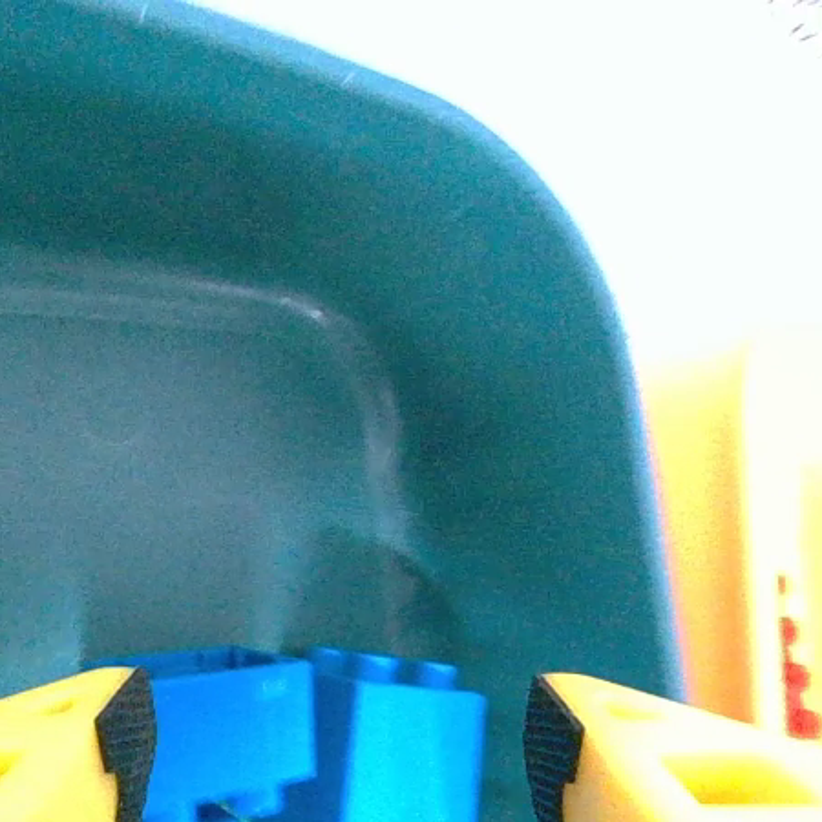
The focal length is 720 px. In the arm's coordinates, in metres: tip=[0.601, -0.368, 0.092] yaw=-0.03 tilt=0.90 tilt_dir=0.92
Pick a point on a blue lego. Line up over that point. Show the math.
Blue lego: pixel (234, 720)
Going straight down, the gripper lands at: (232, 687)
Error right in the image ≈ 0.000 m
Error up in the image ≈ -0.006 m
Image right, in the arm's axes = (cos(yaw), sin(yaw)) = (cos(-0.03), sin(-0.03)) = (1.000, -0.030)
Image up, in the arm's axes = (-sin(yaw), cos(yaw)) = (0.030, 1.000)
Move = error right · image right + error up · image up = 0.000 · (1.000, -0.030) + (-0.006) · (0.030, 1.000) = (0.000, -0.006) m
Target = tip + move = (0.601, -0.368) + (0.000, -0.006) = (0.601, -0.374) m
Length of the move = √(0.000² + (-0.006)²) = 0.006 m
Lined up to begin with (within 0.02 m)? 0.006 < 0.02, so yes
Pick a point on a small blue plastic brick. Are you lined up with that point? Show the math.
Small blue plastic brick: pixel (389, 804)
Going straight down, the gripper lands at: (232, 687)
Error right in the image ≈ 0.032 m
Error up in the image ≈ -0.022 m
Image right, in the arm's axes = (cos(yaw), sin(yaw)) = (cos(-0.03), sin(-0.03)) = (1.000, -0.030)
Image up, in the arm's axes = (-sin(yaw), cos(yaw)) = (0.030, 1.000)
Move = error right · image right + error up · image up = 0.032 · (1.000, -0.030) + (-0.022) · (0.030, 1.000) = (0.031, -0.023) m
Target = tip + move = (0.601, -0.368) + (0.031, -0.023) = (0.632, -0.391) m
Length of the move = √(0.031² + (-0.023)²) = 0.039 m
Lined up (within 0.02 m)? 0.039 ≥ 0.02, so no
